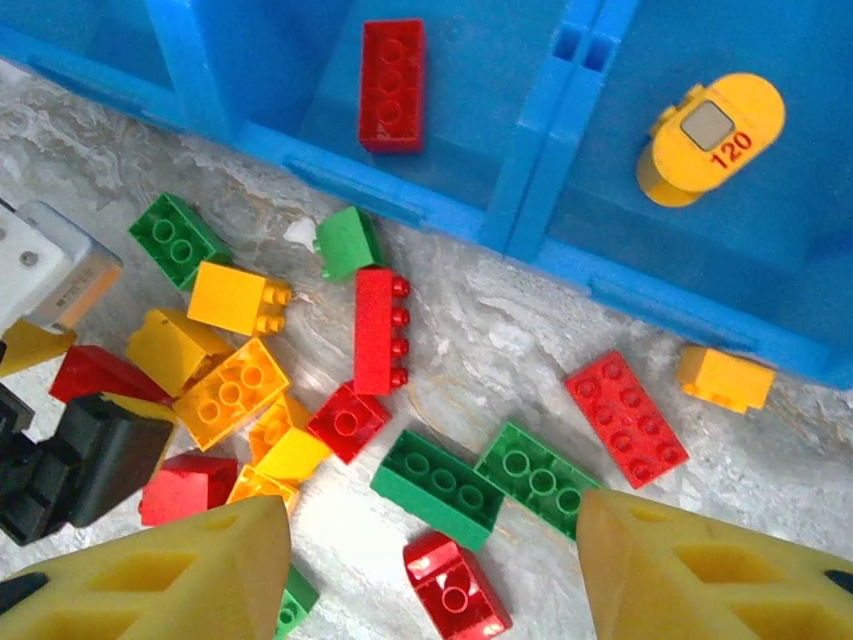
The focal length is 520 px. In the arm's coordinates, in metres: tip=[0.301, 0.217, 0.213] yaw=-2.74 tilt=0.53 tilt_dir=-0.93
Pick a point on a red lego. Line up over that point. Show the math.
Red lego: pixel (637, 439)
Going straight down, the gripper lands at: (481, 409)
Offset right in the picture ≈ 0.078 m
Offset up in the picture ≈ -0.014 m
Picture right, in the arm's axes = (cos(yaw), sin(yaw)) = (cos(-2.74), sin(-2.74)) = (-0.920, -0.391)
Picture up, in the arm's axes = (-sin(yaw), cos(yaw)) = (0.391, -0.920)
Move = offset right · picture right + offset up · picture up = 0.078 · (-0.920, -0.391) + (-0.014) · (0.391, -0.920) = (-0.077, -0.018) m
Target = tip + move = (0.301, 0.217) + (-0.077, -0.018) = (0.224, 0.199) m
Length of the move = √((-0.077)² + (-0.018)²) = 0.079 m
Lined up before moving (within 0.02 m)? 0.079 ≥ 0.02, so no
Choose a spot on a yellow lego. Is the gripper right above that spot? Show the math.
Yellow lego: pixel (724, 123)
Going straight down, the gripper lands at: (481, 409)
Offset right in the picture ≈ 0.117 m
Offset up in the picture ≈ 0.134 m
Picture right, in the arm's axes = (cos(yaw), sin(yaw)) = (cos(-2.74), sin(-2.74)) = (-0.920, -0.391)
Picture up, in the arm's axes = (-sin(yaw), cos(yaw)) = (0.391, -0.920)
Move = offset right · picture right + offset up · picture up = 0.117 · (-0.920, -0.391) + 0.134 · (0.391, -0.920) = (-0.055, -0.169) m
Target = tip + move = (0.301, 0.217) + (-0.055, -0.169) = (0.246, 0.048) m
Length of the move = √((-0.055)² + (-0.169)²) = 0.178 m
Lined up (within 0.02 m)? 0.178 ≥ 0.02, so no
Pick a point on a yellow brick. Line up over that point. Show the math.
Yellow brick: pixel (176, 350)
Going straight down, the gripper lands at: (481, 409)
Offset right in the picture ≈ -0.160 m
Offset up in the picture ≈ 0.034 m
Picture right, in the arm's axes = (cos(yaw), sin(yaw)) = (cos(-2.74), sin(-2.74)) = (-0.920, -0.391)
Picture up, in the arm's axes = (-sin(yaw), cos(yaw)) = (0.391, -0.920)
Move = offset right · picture right + offset up · picture up = -0.160 · (-0.920, -0.391) + 0.034 · (0.391, -0.920) = (0.160, 0.031) m
Target = tip + move = (0.301, 0.217) + (0.160, 0.031) = (0.461, 0.248) m
Length of the move = √(0.160² + 0.031²) = 0.163 m
Lined up before moving (within 0.02 m)? 0.163 ≥ 0.02, so no
